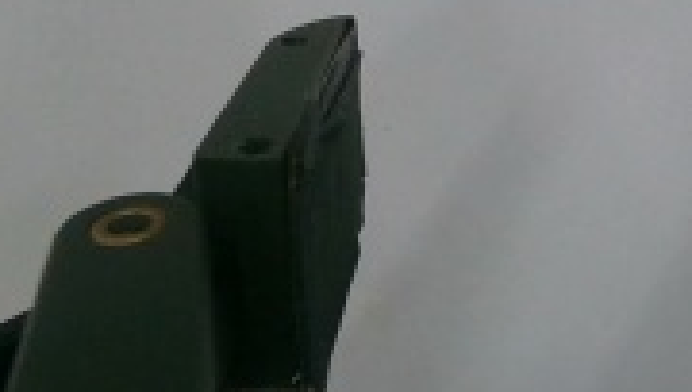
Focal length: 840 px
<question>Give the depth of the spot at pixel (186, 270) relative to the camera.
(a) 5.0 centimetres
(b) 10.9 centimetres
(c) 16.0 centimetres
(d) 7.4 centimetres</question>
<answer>d</answer>
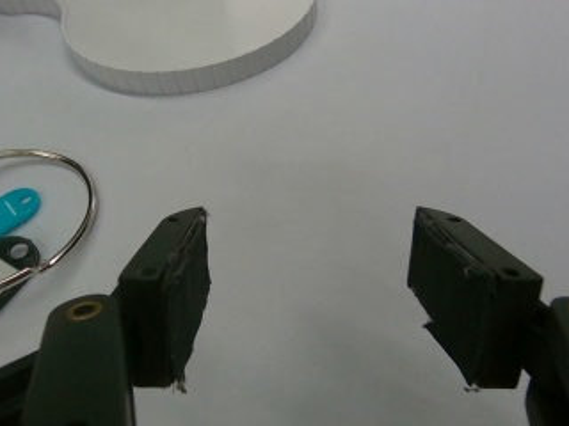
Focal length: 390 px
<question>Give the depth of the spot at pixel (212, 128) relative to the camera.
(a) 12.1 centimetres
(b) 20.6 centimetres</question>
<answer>b</answer>
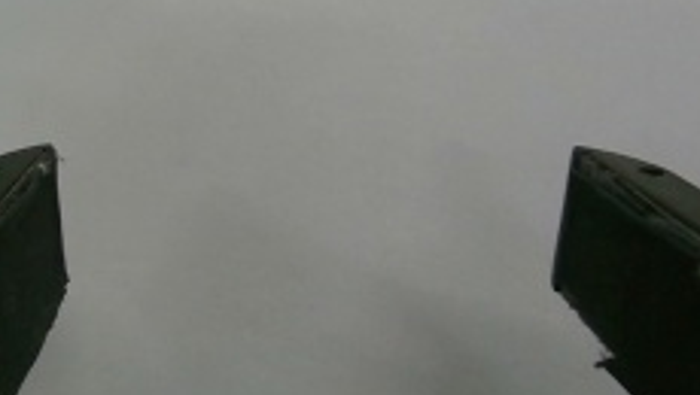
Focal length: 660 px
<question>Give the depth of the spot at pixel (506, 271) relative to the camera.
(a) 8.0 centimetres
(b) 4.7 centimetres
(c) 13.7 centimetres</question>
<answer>c</answer>
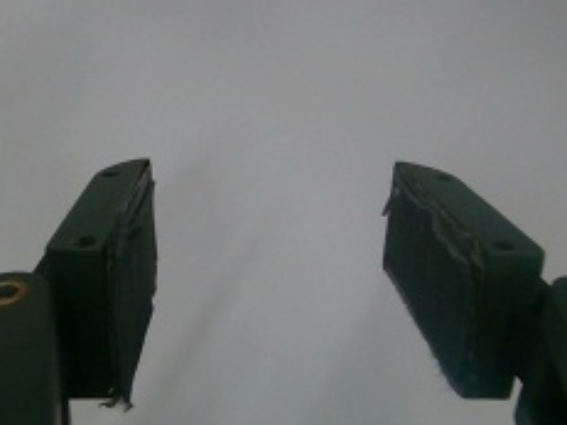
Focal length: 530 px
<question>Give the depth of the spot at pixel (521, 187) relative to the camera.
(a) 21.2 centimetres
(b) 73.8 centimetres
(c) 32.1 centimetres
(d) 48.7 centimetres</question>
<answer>a</answer>
